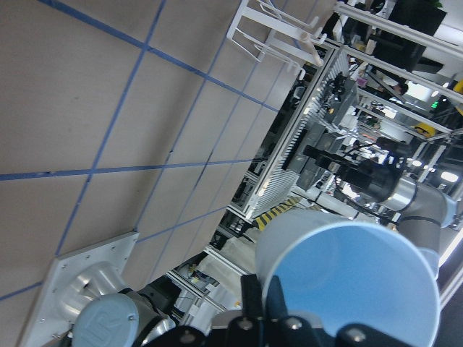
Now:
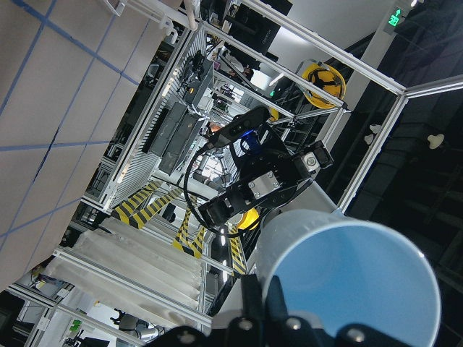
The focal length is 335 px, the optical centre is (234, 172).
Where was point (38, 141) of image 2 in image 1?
[198, 160]
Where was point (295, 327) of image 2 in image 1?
on the gripper
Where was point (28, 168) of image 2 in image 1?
[191, 180]
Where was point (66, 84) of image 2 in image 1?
[219, 117]
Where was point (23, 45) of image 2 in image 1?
[192, 95]
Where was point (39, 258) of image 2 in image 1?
[193, 252]
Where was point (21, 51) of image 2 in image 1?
[190, 99]
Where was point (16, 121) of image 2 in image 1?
[185, 146]
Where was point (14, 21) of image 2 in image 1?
[187, 81]
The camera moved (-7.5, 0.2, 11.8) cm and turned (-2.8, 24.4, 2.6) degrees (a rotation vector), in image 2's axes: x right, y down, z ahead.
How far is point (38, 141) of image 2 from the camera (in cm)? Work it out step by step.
Same point in image 1: (198, 160)
Lens distortion: small
Corrected for the turn = (198, 160) rotated by (2.8, -24.4, -2.6) degrees = (35, 146)
Parallax in y = 146 − 141 = 5 px, too small to triangulate
Depth ≈ 73.3 cm
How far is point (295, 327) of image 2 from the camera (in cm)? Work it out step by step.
Same point in image 1: it moves with the camera, so can't triangulate
Depth ≈ 11.1 cm
